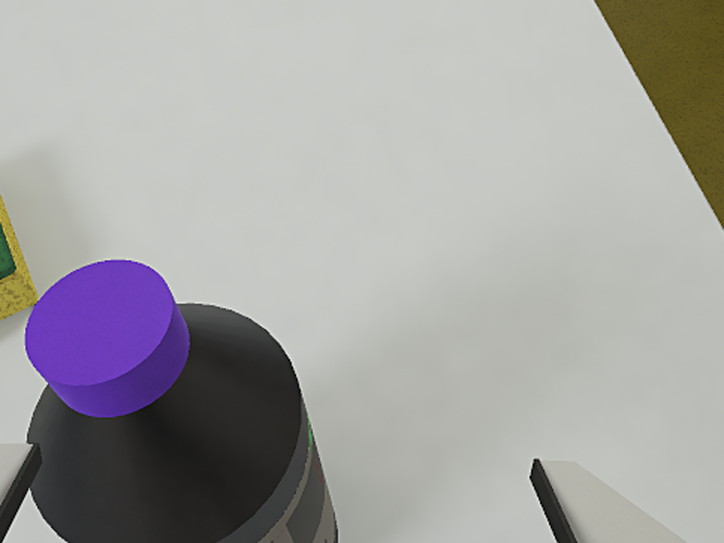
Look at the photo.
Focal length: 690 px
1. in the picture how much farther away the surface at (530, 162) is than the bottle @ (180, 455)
0.212 m
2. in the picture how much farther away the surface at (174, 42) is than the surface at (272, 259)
0.119 m
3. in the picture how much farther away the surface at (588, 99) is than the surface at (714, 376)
0.103 m
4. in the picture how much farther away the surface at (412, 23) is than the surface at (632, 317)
0.141 m
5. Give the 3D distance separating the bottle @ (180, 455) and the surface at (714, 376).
0.217 m
